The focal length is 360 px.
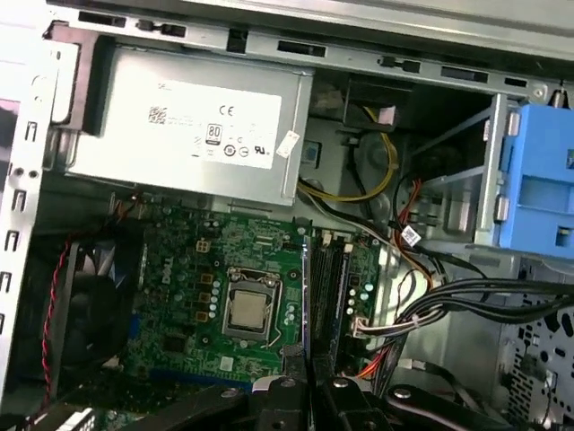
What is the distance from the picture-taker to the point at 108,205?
0.950 ft

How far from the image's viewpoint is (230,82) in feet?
0.67

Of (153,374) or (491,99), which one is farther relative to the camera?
(153,374)

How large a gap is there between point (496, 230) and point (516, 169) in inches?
1.39

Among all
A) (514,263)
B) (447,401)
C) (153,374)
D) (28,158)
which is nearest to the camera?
(447,401)

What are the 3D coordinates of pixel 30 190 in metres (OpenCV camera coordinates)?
(-0.138, -0.015, 0.191)

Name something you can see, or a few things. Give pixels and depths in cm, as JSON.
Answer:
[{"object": "white paper label", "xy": [214, 120], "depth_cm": 20.4}]

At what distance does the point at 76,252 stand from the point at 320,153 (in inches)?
9.22

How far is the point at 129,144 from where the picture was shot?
20.4 cm

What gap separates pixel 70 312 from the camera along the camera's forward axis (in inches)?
8.23

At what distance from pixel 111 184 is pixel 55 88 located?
0.315ft

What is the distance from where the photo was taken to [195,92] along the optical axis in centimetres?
20.4

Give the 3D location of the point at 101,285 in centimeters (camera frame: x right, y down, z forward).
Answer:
(-12.7, 4.6, 24.5)

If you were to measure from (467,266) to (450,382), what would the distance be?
126 millimetres

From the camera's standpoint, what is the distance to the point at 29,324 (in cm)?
20.0

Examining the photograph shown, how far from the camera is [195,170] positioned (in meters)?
0.20

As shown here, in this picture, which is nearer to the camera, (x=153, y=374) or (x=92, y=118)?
(x=92, y=118)

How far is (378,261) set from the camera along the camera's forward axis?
34.5 centimetres
